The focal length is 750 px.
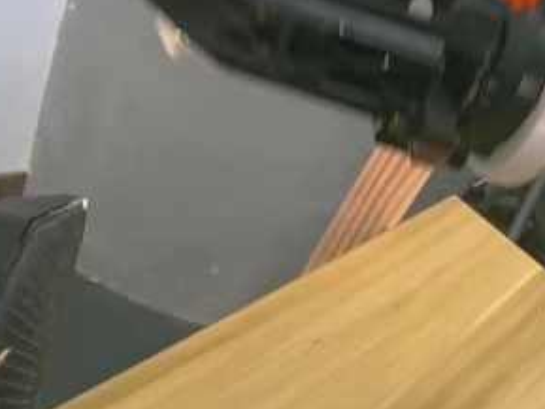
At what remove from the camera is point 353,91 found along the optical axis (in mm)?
185

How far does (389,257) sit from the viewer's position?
60.0cm

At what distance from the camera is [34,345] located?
0.260ft

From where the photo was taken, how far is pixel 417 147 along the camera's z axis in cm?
19.6

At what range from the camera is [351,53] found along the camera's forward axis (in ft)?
0.59

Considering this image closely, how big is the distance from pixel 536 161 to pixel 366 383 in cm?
30.8

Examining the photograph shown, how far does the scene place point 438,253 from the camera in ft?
2.01

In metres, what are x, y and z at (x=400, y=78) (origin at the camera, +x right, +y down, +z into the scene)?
(0.031, -0.031, 0.183)

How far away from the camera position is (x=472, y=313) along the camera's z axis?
554 millimetres

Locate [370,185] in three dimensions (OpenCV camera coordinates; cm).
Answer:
(8.2, -1.5, 62.1)

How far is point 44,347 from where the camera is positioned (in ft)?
0.28

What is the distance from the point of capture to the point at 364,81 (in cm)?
18.4

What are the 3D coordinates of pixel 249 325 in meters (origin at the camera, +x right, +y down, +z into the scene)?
(-0.014, 0.081, 0.497)
